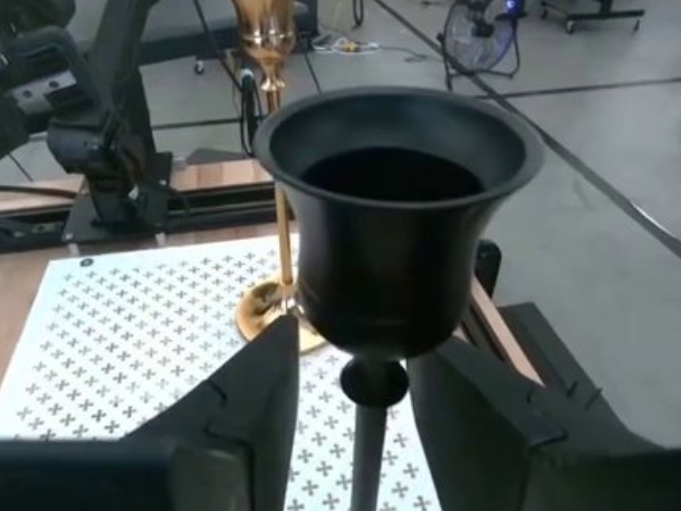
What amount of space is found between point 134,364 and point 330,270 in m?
0.249

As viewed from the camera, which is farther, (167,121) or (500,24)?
(500,24)

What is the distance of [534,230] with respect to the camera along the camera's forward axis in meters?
2.110

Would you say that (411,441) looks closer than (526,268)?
Yes

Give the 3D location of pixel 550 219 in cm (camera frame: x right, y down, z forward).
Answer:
(85.6, -14.7, 217.0)

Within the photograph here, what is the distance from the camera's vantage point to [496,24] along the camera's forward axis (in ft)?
11.524

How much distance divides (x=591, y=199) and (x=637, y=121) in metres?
0.957

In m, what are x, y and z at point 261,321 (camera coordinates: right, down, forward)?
(-0.048, 0.040, 0.311)

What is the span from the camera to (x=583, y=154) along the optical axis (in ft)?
8.523

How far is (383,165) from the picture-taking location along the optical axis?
9.7 centimetres

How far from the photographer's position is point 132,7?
21.70 inches

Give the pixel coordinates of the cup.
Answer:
(397, 200)

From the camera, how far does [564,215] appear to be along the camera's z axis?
2192 mm

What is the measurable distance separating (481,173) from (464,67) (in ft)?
12.373

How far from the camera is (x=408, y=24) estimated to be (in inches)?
171.39

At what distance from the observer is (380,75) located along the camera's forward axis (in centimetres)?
352.2

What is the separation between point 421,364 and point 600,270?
203.7cm

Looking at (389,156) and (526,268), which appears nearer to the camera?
(389,156)
